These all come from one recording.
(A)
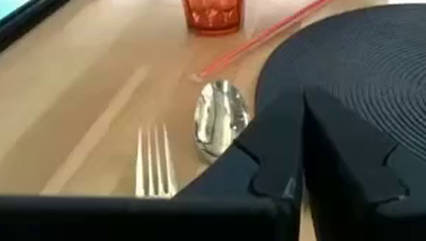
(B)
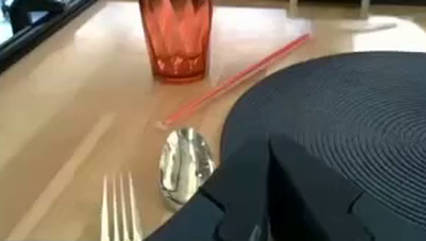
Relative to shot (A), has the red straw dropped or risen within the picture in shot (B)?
dropped
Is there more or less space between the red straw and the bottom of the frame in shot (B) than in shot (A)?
less
